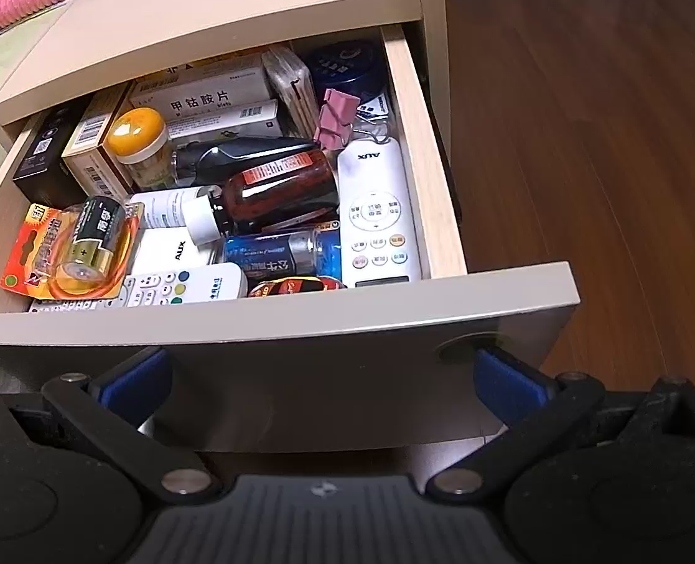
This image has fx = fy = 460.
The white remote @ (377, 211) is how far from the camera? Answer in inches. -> around 11.4 inches
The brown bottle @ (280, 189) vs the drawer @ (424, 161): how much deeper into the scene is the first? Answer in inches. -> around 2.3 inches
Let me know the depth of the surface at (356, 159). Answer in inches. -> around 12.4 inches
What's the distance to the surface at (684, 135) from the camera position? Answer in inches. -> around 30.7 inches
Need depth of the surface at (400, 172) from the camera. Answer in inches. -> around 12.0 inches
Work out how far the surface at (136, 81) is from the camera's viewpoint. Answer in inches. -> around 13.2 inches
